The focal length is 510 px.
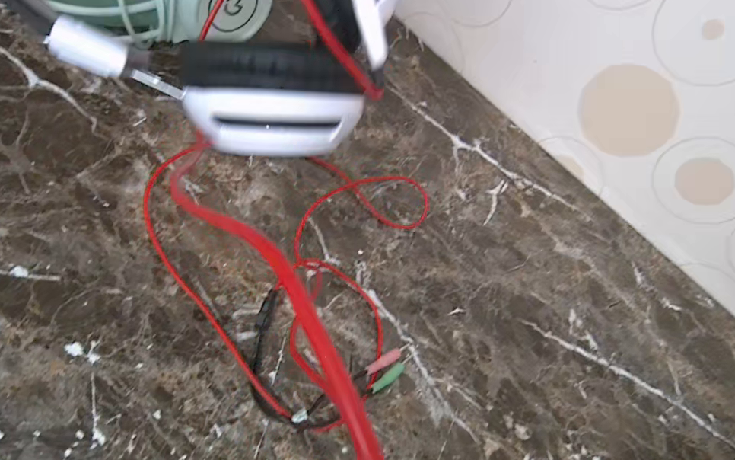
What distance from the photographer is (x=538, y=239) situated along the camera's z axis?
1.778 ft

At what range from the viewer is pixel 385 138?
1.752ft

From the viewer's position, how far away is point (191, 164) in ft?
1.450

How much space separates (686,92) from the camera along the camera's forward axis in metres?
0.501

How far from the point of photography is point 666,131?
0.533 metres

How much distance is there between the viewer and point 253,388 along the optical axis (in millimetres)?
374

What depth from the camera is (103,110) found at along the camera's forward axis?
439 mm

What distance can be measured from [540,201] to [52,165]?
0.467 m

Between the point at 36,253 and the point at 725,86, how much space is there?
0.608 metres

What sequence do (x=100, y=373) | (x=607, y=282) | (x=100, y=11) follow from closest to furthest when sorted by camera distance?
(x=100, y=373), (x=100, y=11), (x=607, y=282)

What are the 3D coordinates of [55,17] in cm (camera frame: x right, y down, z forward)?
(-14.6, -9.4, 25.1)

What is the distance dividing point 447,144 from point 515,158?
92mm

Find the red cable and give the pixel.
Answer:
[284,279]

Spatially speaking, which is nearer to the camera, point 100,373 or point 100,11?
point 100,373

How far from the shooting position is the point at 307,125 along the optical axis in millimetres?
268

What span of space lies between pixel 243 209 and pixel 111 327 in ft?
0.429

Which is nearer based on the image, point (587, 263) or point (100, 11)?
point (100, 11)

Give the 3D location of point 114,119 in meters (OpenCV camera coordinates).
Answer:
(-0.208, -0.086, 0.439)
